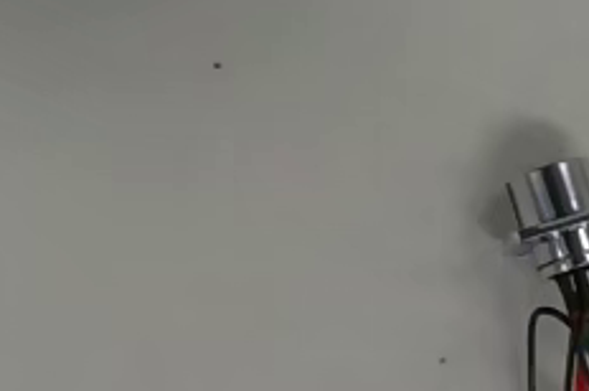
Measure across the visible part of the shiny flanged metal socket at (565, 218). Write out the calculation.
Actual span ≈ 3.2 cm
Edges: (550, 163), (579, 268)
Span in the image = √((579 − 550)² + (268 − 163)²) = 109 px
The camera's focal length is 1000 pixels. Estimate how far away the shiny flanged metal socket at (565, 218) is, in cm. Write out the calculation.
Depth = focal length × actual span / span in the image = 1000 × 3.2 / 109 = 29.4 cm
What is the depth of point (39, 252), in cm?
28.9
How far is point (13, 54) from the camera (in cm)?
28.2
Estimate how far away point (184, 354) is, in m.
0.30
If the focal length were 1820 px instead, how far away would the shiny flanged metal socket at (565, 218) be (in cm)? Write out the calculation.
Depth = focal length × actual span / span in the image = 1820 × 3.2 / 109 = 53.4 cm
